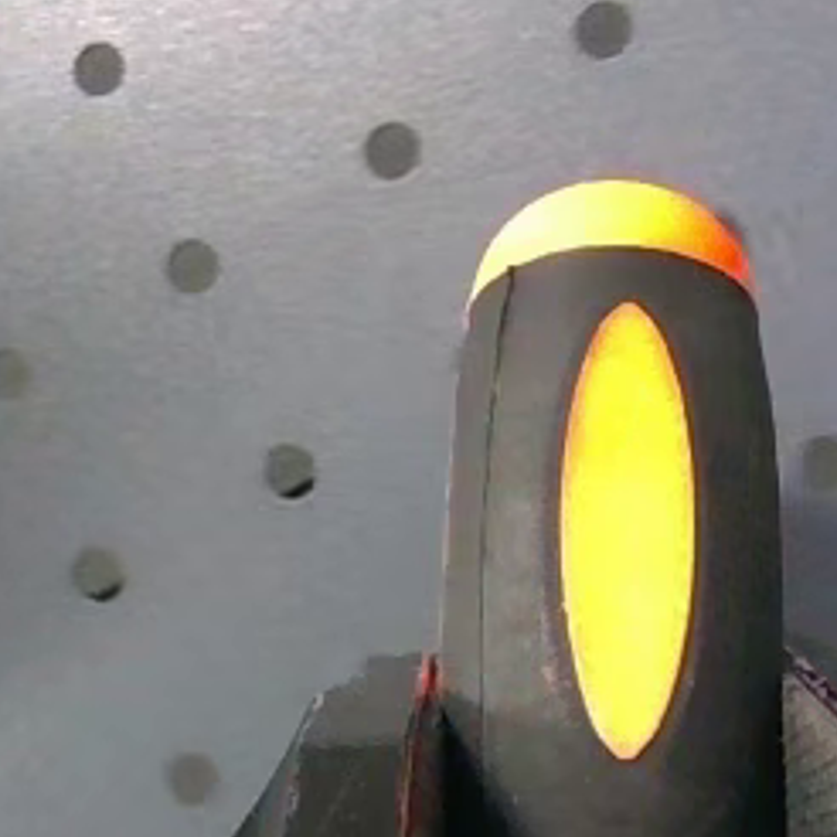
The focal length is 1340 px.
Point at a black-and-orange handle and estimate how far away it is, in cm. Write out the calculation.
Position in the image: (607, 648)
Edges: (454, 780), (780, 780)
Apparent size = 780 - 454 = 326 px
Real size ≈ 2.1 cm
Distance from the camera = focal length * real size / apparent size = 1340 * 2.1 / 326 = 8.6 cm
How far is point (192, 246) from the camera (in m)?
0.157
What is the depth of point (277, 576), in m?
0.156
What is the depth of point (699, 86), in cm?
14.4
